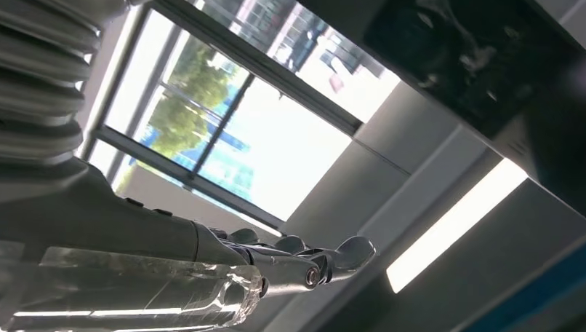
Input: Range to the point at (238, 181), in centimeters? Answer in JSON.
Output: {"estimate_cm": 327}
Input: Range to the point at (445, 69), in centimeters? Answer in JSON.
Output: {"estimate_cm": 40}
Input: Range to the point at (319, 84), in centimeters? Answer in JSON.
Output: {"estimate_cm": 284}
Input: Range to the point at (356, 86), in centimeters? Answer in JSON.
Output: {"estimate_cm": 281}
